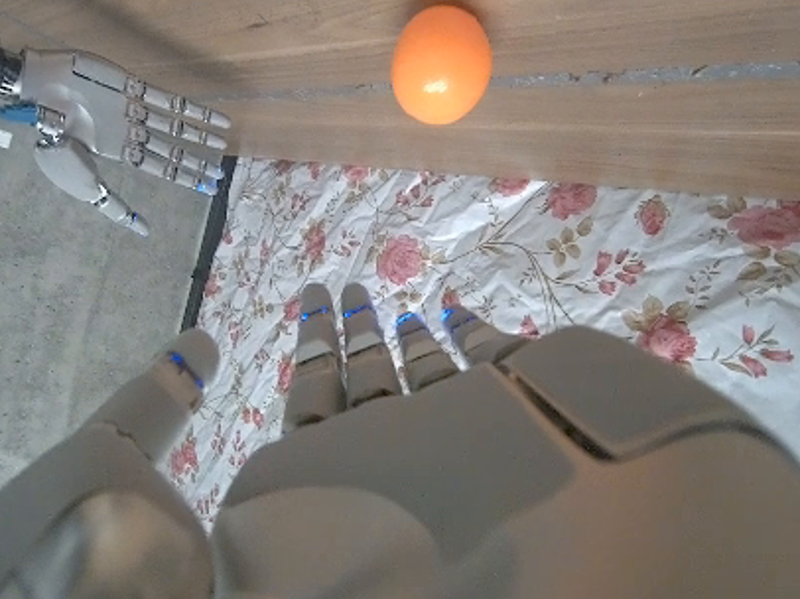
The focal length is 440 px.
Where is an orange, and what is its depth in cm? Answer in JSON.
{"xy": [442, 58], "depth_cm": 30.7}
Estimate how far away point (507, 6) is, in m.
0.31
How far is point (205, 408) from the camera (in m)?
0.99
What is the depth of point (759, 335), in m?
0.46
